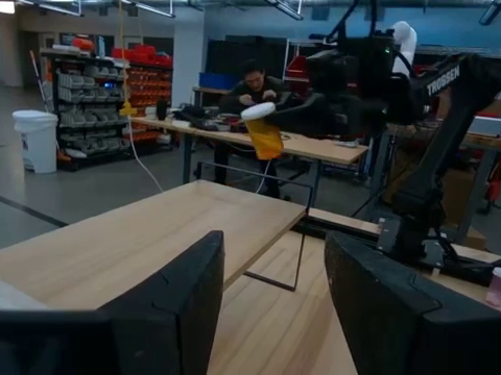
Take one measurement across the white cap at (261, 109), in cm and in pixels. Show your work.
Real span ≈ 4.8 cm
Endpoints: (241, 117), (275, 105)
Span in pixels = √((275 − 241)² + (117 − 105)²) = 36 px
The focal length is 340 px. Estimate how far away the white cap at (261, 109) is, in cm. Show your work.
Distance from the camera = focal length × real span / span in pixels = 340 × 4.8 / 36 = 45.3 cm
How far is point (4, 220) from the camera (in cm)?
247.3
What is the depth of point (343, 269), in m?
0.091
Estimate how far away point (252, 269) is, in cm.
62.1
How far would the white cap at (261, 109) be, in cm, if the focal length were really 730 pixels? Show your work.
Distance from the camera = focal length × real span / span in pixels = 730 × 4.8 / 36 = 97.3 cm
